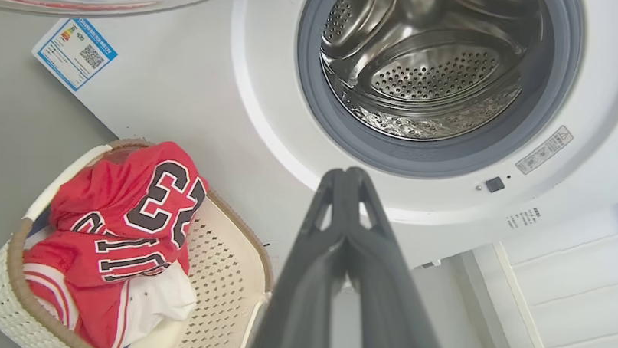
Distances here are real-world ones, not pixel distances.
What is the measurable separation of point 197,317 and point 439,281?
1187 millimetres

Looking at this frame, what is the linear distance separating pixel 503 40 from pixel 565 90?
0.355 m

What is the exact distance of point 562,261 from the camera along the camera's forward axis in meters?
1.630

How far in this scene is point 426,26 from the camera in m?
0.764

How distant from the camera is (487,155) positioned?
50.5cm

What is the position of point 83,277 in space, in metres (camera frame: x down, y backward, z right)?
(0.101, -0.400, -0.220)

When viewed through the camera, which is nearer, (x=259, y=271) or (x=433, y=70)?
(x=259, y=271)

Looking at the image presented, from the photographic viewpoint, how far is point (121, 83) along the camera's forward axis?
0.545m

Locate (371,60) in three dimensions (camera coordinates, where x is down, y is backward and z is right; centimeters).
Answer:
(-26.2, -84.6, 14.1)

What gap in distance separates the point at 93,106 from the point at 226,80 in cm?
22.0

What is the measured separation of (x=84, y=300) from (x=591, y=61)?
62.0 cm

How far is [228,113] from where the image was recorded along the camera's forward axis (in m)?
0.533

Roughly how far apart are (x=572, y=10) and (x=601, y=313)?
168.5 cm

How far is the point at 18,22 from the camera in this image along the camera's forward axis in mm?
583

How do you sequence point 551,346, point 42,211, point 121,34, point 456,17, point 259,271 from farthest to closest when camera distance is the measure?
point 551,346
point 456,17
point 259,271
point 121,34
point 42,211

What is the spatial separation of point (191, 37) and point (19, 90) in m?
0.267

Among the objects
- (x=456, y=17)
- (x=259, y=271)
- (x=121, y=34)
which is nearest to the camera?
(x=121, y=34)

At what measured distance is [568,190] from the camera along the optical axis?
48.3 centimetres

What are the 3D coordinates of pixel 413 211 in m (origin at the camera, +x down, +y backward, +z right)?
(0.061, -0.585, 0.165)

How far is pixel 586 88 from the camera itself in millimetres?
414

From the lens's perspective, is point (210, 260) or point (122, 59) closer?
point (122, 59)

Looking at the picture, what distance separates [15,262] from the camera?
0.338m

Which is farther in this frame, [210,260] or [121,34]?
[210,260]
